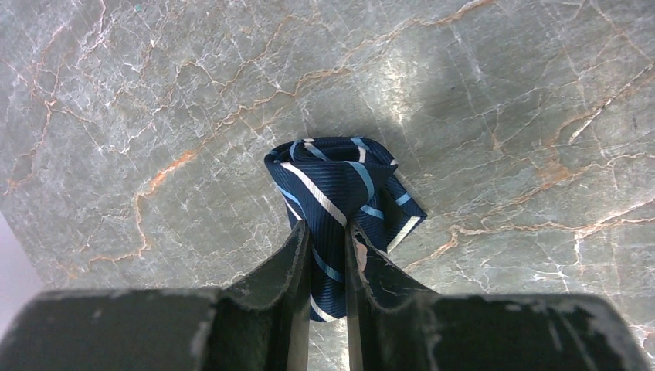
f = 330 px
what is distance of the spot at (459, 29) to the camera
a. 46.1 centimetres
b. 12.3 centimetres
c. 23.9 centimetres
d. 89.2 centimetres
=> b.
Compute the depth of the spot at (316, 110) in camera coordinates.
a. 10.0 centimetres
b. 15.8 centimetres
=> b.
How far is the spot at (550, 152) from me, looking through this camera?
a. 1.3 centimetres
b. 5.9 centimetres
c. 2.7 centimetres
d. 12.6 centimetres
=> d.
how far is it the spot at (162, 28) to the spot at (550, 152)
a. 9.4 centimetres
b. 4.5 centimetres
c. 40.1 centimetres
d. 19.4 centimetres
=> d.
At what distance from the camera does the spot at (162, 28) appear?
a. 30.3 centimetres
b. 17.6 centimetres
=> b.
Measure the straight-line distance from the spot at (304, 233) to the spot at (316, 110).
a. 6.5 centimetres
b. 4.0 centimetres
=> a.
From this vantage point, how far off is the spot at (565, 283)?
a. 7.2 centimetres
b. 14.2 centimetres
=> b.
